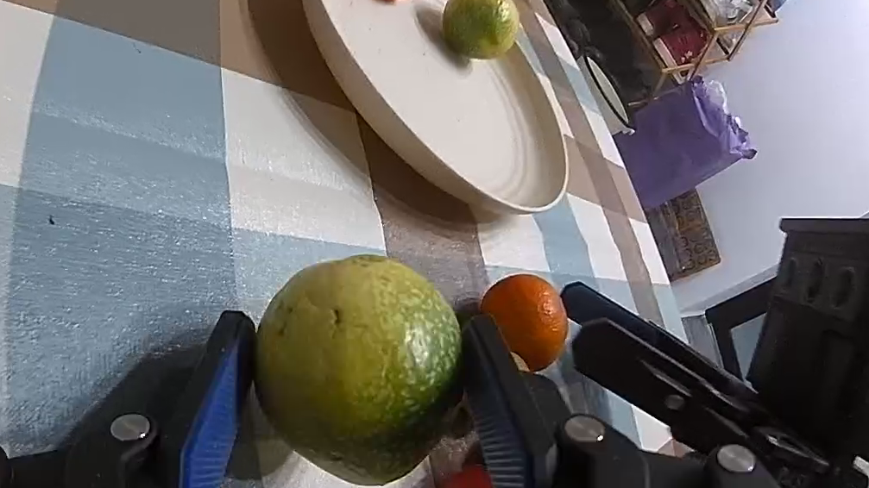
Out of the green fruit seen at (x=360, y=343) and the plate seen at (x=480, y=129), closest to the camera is the green fruit.
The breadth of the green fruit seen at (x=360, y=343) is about 4.4 centimetres.
